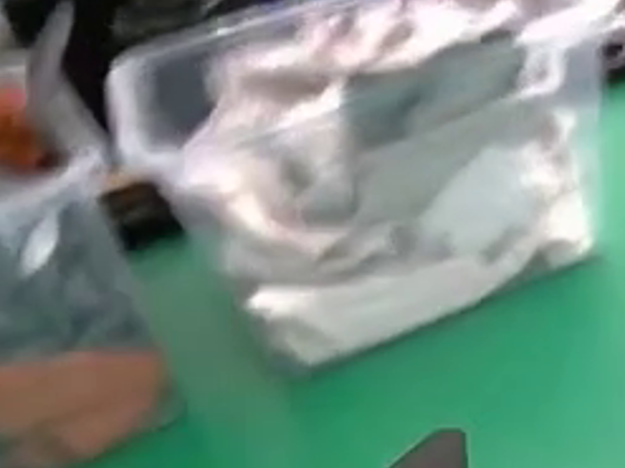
Looking through the camera, point (x=406, y=390) is about 0.427 metres away.
Looking at point (x=355, y=365) and point (x=482, y=421), the one further back is point (x=355, y=365).
Measured from the camera, point (x=416, y=21) is 0.419 metres away.
